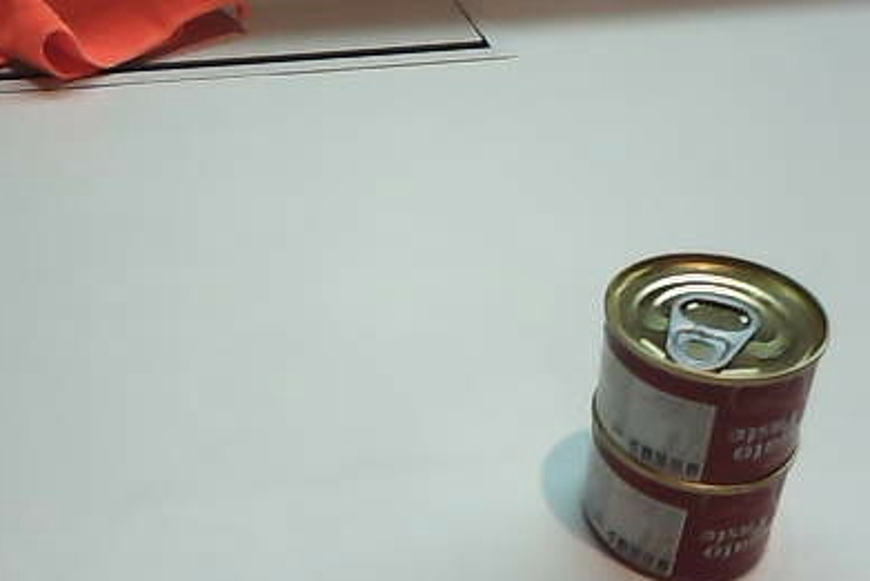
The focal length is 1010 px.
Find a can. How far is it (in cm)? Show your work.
Position in the image: (715, 343)
Edges: (691, 480), (725, 256)
Size in pixels = √((725 − 691)² + (480 − 256)²) = 227 px
Actual size ≈ 5.9 cm
Distance = focal length × actual size ÷ size in pixels = 1010 × 5.9 ÷ 227 = 26.3 cm
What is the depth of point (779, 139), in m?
0.51
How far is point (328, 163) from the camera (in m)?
0.49
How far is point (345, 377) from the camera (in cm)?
35.2
